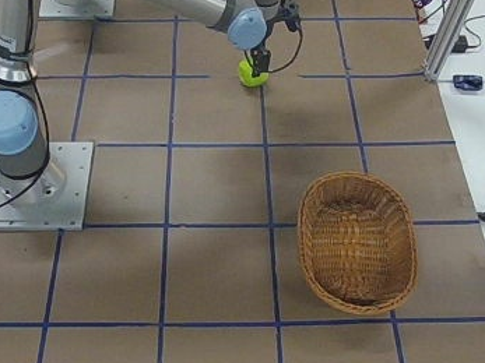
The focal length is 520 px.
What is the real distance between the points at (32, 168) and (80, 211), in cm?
14.5
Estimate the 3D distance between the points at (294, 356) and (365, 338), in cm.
15.3
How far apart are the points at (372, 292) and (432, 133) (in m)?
0.500
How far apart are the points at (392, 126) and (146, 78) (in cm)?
66.9
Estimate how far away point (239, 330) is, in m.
1.058
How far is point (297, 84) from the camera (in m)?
1.405
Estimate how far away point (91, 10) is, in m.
1.553
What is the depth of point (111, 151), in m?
1.298
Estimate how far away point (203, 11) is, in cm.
92.3
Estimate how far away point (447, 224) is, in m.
1.177
